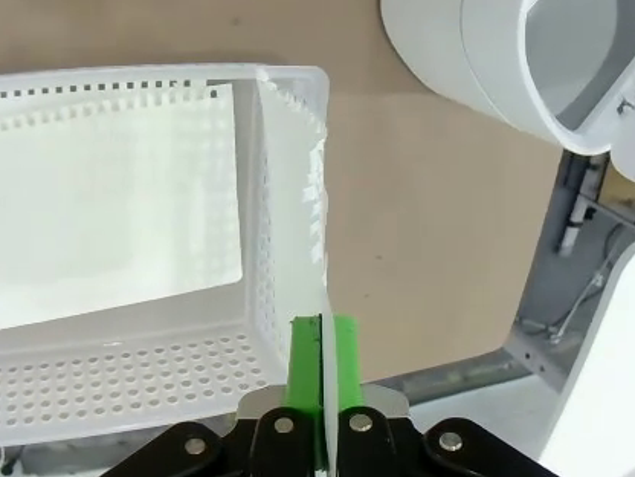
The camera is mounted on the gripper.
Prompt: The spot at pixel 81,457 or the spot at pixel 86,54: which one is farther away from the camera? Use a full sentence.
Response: Of the spot at pixel 81,457 and the spot at pixel 86,54, the one sitting further away is the spot at pixel 81,457.

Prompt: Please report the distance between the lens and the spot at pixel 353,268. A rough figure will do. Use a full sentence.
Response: The range from the camera to the spot at pixel 353,268 is 429 millimeters.

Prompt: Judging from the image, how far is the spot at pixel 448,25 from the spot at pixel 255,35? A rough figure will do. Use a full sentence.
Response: A straight line from the spot at pixel 448,25 to the spot at pixel 255,35 would be 116 millimeters long.

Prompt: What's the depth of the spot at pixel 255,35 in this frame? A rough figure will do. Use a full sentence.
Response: The estimated depth of the spot at pixel 255,35 from the camera is 320 millimeters.

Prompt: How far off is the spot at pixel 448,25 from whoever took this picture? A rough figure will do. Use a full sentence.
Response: Relative to the camera, the spot at pixel 448,25 sits at a depth of 276 millimeters.

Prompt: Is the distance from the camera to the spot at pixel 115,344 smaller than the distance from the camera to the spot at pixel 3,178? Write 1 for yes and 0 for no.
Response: 0

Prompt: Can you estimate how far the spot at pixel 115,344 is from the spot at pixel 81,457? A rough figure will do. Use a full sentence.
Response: distance from the spot at pixel 81,457 to the spot at pixel 115,344 is roughly 1239 millimeters

